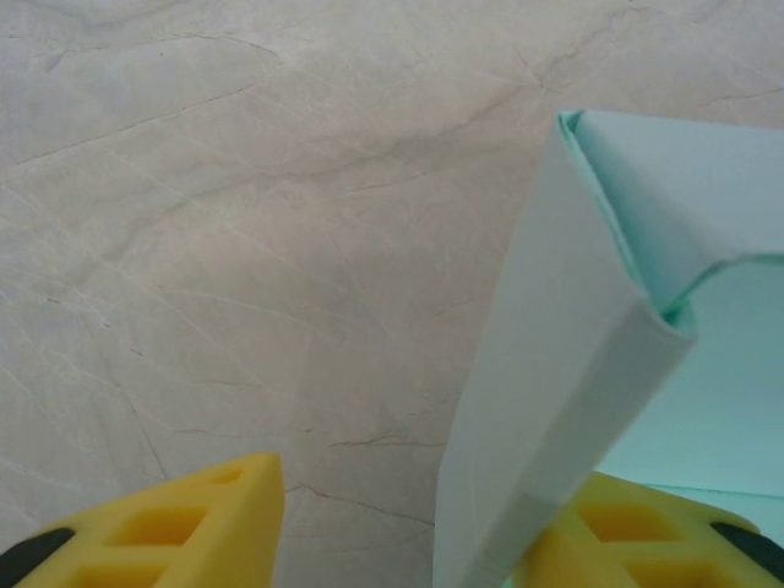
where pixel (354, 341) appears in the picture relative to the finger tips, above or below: Above
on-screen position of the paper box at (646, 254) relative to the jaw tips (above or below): Above
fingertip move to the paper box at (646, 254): Right: 3 cm / up: 5 cm / back: 2 cm
